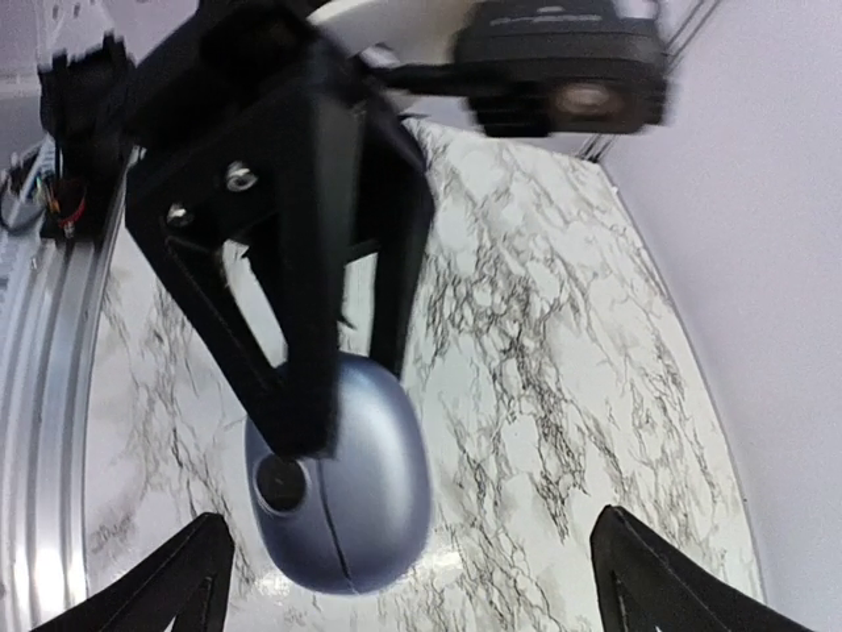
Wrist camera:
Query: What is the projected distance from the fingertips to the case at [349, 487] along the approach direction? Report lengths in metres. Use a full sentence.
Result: Looking down the gripper's axis, the fingertips are behind the case at [349, 487] by 0.008 m.
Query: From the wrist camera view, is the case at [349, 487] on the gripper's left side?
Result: yes
